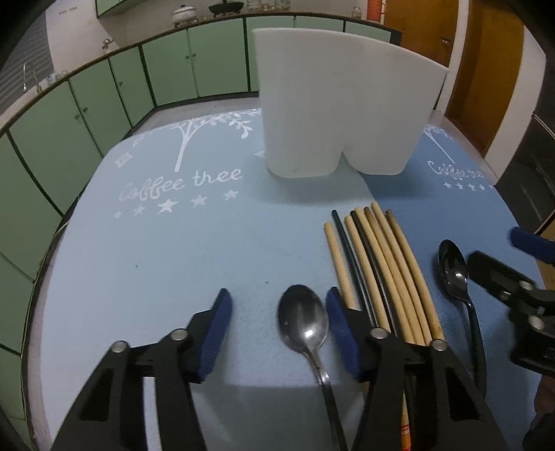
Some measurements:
The depth gap between the white holder at <345, 113> and the farther spot at pixel <117, 126> is 1012mm.
The distance of the white holder at <345, 113> from the pale blue mat at <173, 265> is about 164mm.
The camera depth at the metal spoon at <302, 317> is 103mm.
The nearer to the camera, of the spot at pixel <217, 144> and the pale blue mat at <173, 265>, is the pale blue mat at <173, 265>.
The distance from the camera to the spot at pixel <229, 138> comes out to 224mm.
Straight-line distance, the spot at pixel <198, 95> to the metal spoon at <302, 317>: 2034mm.
The camera is separated from the spot at pixel <198, 95> by 1573mm.
